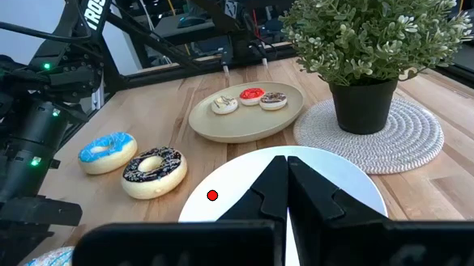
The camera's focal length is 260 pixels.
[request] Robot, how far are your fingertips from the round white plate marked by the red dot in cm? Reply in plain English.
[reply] The round white plate marked by the red dot lies roughly 20.2 centimetres from the fingertips.
